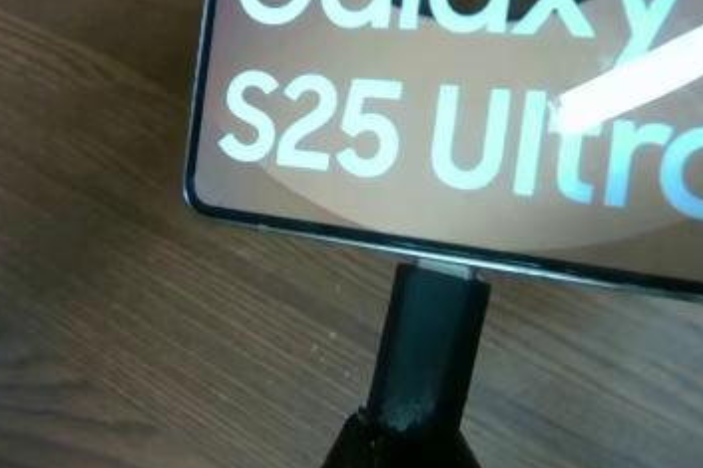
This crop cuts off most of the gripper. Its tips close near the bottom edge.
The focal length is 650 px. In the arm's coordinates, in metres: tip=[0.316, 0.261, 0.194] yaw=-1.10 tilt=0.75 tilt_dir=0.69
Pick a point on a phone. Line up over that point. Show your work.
Phone: at (522, 34)
Going straight down, the gripper lands at: (505, 423)
Offset right in the image ≈ 0.019 m
Offset up in the image ≈ 0.046 m
Image right, in the arm's axes = (cos(yaw), sin(yaw)) = (cos(-1.10), sin(-1.10)) = (0.454, -0.891)
Image up, in the arm's axes = (-sin(yaw), cos(yaw)) = (0.891, 0.454)
Move = offset right × image right + offset up × image up = 0.019 × (0.454, -0.891) + 0.046 × (0.891, 0.454) = (0.050, 0.004) m
Target = tip + move = (0.316, 0.261) + (0.050, 0.004) = (0.366, 0.265) m
Distance to move = √(0.050² + 0.004²) = 0.050 m
Lined up before moving (within 0.02 m)? 0.050 ≥ 0.02, so no
